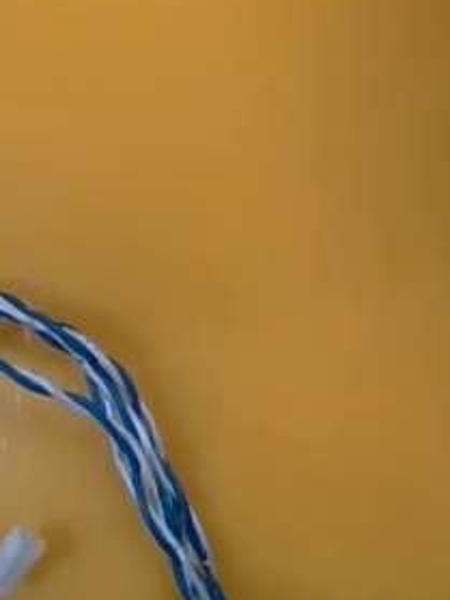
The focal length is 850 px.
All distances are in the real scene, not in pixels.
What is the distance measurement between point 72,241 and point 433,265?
0.175 ft

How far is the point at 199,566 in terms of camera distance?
11.9 cm

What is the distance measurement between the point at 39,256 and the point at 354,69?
0.055 m

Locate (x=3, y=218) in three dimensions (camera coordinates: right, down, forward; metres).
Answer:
(-0.033, -0.012, 0.130)

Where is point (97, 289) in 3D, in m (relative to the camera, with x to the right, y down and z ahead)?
(-0.018, -0.002, 0.127)

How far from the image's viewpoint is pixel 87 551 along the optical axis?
12.4 cm

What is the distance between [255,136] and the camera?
127mm

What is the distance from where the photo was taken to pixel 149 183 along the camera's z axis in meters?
0.128

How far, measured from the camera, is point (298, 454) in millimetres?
121

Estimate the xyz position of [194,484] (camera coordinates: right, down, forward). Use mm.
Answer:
(-4, 26, 123)

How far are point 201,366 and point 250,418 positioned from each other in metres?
0.010

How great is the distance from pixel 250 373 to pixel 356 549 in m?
0.029

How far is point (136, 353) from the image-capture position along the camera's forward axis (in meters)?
0.126

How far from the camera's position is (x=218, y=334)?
0.125 meters

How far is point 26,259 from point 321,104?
50 millimetres

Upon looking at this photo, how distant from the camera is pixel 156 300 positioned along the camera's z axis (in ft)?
0.414

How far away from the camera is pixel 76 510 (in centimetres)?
12.4

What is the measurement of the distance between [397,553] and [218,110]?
0.227 feet
